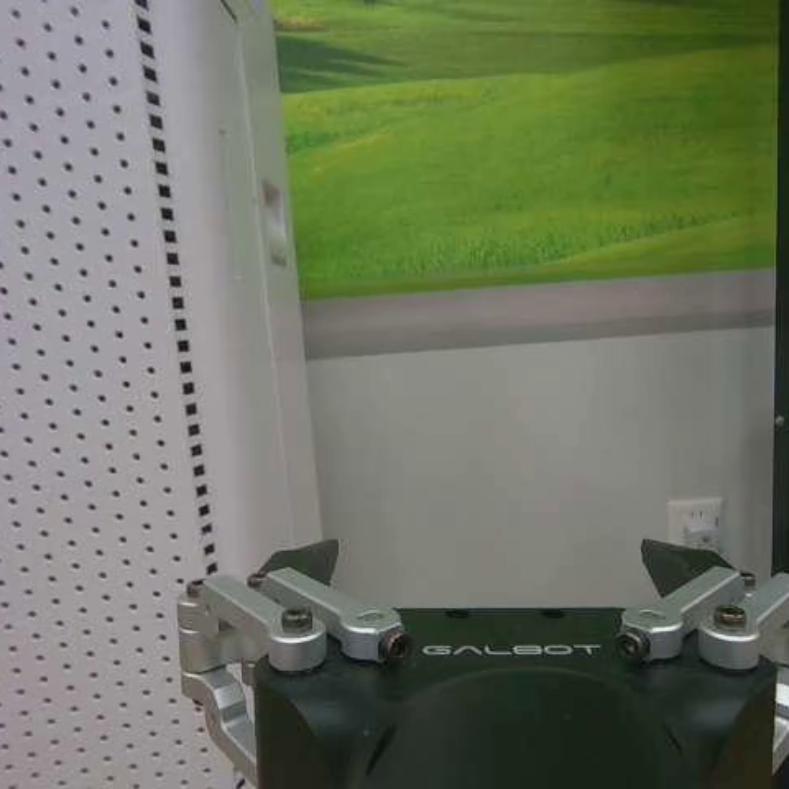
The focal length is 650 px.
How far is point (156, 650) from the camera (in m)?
0.448
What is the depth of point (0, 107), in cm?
39.2
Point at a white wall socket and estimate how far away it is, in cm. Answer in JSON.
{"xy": [694, 518], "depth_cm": 99.6}
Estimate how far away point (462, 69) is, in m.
0.898
